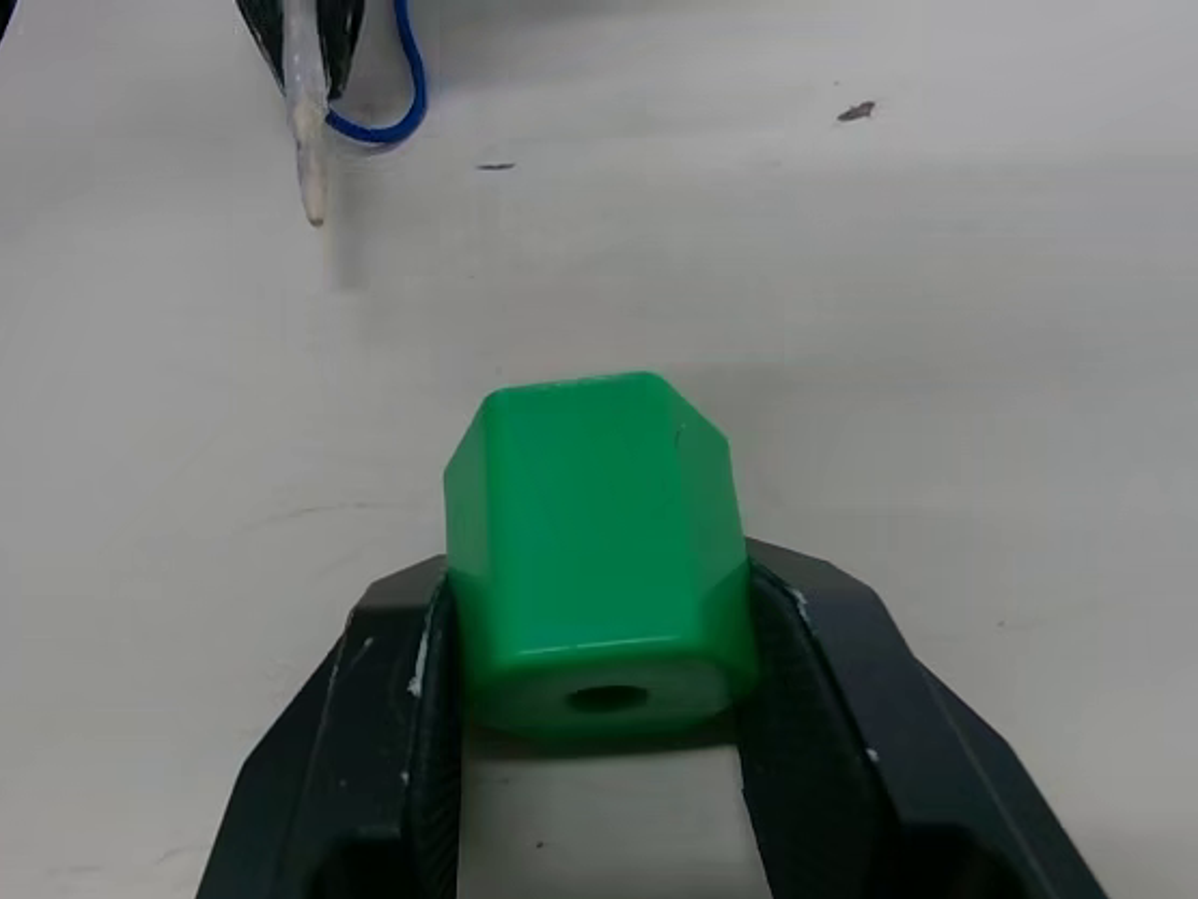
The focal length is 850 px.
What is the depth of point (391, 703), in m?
0.068
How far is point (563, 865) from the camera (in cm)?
8.6
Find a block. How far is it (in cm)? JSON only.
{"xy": [600, 565], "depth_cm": 7.6}
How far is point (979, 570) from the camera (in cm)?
9.7
